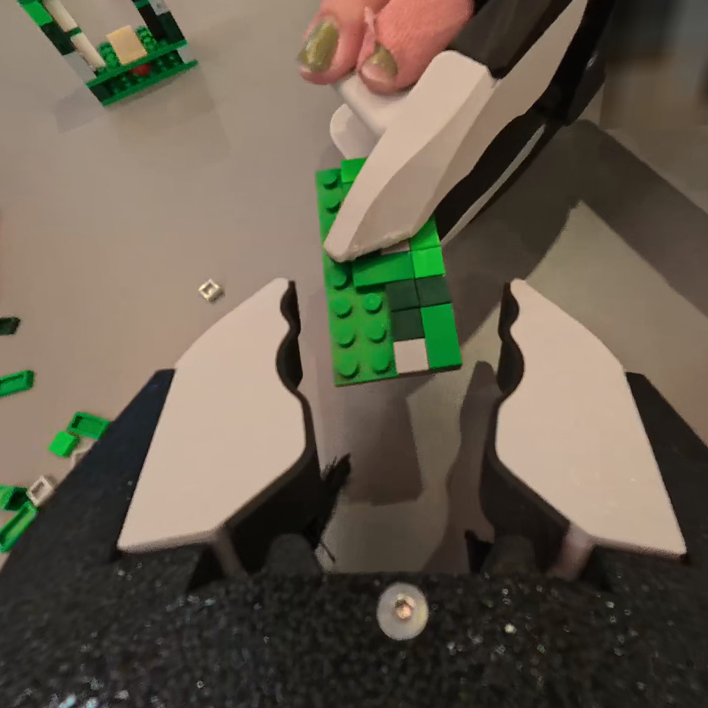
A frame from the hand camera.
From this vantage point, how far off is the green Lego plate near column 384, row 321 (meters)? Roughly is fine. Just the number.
0.11
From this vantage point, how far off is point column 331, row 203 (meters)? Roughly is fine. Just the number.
0.12
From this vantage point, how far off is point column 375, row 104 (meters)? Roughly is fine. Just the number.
0.10
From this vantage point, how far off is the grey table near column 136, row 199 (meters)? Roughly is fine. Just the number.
0.23
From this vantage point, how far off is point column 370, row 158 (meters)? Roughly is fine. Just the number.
0.10
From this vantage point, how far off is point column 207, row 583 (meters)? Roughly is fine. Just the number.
0.07
